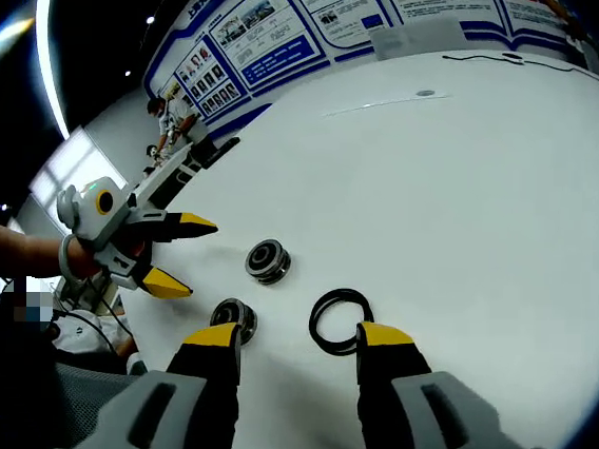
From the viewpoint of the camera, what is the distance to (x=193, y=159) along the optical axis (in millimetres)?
1990

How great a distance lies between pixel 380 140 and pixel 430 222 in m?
0.169

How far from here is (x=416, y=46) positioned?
600mm

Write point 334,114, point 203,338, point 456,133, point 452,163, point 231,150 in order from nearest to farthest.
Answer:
point 203,338 → point 452,163 → point 456,133 → point 334,114 → point 231,150

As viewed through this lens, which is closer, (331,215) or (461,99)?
(331,215)

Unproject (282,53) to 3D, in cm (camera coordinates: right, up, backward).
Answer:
(-18.4, 182.8, -186.1)

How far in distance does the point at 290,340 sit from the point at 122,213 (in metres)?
0.236

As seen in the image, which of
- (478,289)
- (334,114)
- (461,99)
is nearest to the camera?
(478,289)

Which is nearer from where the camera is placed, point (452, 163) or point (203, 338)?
point (203, 338)

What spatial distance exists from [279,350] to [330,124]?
1.307 ft

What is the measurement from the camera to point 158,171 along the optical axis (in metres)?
1.823

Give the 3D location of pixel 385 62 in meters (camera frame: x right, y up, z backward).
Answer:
(0.354, 0.660, -0.685)

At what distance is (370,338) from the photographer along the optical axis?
0.277 ft

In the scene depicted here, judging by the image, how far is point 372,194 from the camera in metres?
0.221

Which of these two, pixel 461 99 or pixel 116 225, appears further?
pixel 461 99

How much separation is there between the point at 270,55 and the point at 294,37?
388 mm

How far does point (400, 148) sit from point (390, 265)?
0.170 m

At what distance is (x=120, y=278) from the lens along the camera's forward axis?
0.171m

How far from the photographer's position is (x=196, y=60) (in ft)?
7.463

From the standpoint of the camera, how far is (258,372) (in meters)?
0.144

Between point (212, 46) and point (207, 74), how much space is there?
487 millimetres

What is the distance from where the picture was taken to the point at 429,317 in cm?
11.7

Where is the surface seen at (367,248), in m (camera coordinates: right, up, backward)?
(0.057, -0.020, -0.180)
